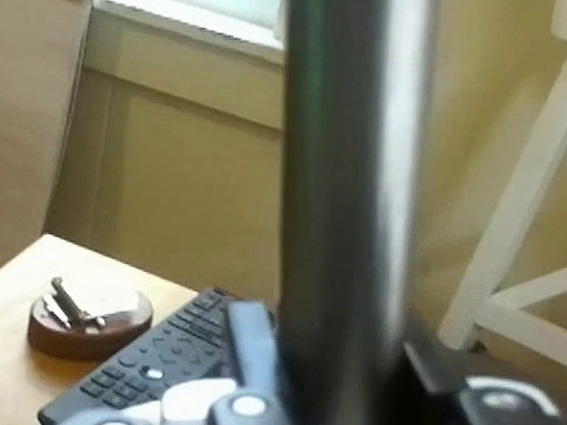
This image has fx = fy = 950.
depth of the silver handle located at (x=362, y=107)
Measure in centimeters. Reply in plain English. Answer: The camera depth at the silver handle located at (x=362, y=107) is 12.7 cm.
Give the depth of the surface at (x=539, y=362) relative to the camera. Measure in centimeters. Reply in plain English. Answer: The z-distance from the camera to the surface at (x=539, y=362) is 111.8 cm.
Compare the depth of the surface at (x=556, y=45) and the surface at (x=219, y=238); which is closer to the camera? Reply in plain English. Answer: Between the surface at (x=556, y=45) and the surface at (x=219, y=238), the lens is nearest to the surface at (x=556, y=45).
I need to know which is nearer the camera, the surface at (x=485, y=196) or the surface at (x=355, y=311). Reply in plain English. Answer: When the surface at (x=485, y=196) and the surface at (x=355, y=311) are compared by distance to the camera, the closer is the surface at (x=355, y=311).
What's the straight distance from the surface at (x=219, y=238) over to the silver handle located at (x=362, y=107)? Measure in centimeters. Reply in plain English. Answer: As the crow flies, the surface at (x=219, y=238) to the silver handle located at (x=362, y=107) is 119.5 cm.
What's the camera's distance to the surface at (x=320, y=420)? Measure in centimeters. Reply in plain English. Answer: The depth of the surface at (x=320, y=420) is 14.5 cm.
